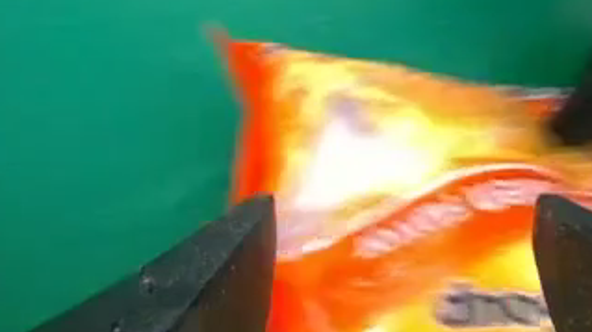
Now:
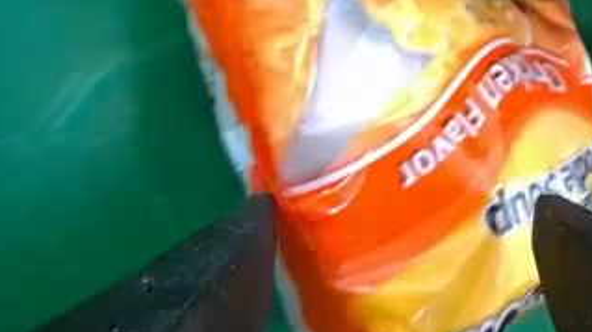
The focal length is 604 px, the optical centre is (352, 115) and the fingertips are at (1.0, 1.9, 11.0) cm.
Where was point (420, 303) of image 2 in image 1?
out of view
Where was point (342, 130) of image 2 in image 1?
[318, 207]
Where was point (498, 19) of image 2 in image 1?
[550, 158]
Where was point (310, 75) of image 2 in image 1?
[308, 160]
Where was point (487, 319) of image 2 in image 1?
out of view
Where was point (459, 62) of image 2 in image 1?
[451, 166]
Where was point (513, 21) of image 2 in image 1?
[583, 169]
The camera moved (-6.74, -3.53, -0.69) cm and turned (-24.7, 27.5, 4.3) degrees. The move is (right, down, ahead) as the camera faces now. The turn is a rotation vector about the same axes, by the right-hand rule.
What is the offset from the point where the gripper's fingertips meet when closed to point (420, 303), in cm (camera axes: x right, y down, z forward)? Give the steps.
In image 1: out of view, so can't triangulate
Depth ≈ 11.4 cm
Right of the camera = (x - centre x) * depth / focal length = (420 - 352) * 11.4 / 604 = 1.3 cm
Down from the camera = (y - centre y) * depth / focal length = (303 - 115) * 11.4 / 604 = 3.5 cm
From the fingertips = (right, down, depth) - fingertips = (1.3, 3.5, 11.4) - (1.0, 1.9, 11.0) = (0.3, 1.6, 0.4) cm
Between the fingers? maybe
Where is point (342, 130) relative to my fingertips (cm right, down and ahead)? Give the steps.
In image 1: (318, 207)
Lens distortion: small
Without the rotation = (318, 207) rotated by (24.7, -27.5, -4.3) degrees = (-20, -55)
Parallax in x = -20 - 342 = -362 px
Pixels from centre = -20 - 352 = -372 px
Depth = (focal length * move right - pixels from centre * move ahead) / parallax = (604 * (-6.74) - (-372) * (-0.69)) / (-362) = (-4070.96 - 256.68) / (-362) = -4327.64 / (-362) = 12.0 cm
Right of the camera = (x - centre x) * depth / focal length = (342 - 352) * 12.0 / 604 = -0.2 cm
Down from the camera = (y - centre y) * depth / focal length = (130 - 115) * 12.0 / 604 = 0.3 cm
From the fingertips = (right, down, depth) - fingertips = (-0.2, 0.3, 12.0) - (1.0, 1.9, 11.0) = (-1.2, -1.6, 1.0) cm
Between the fingers? no
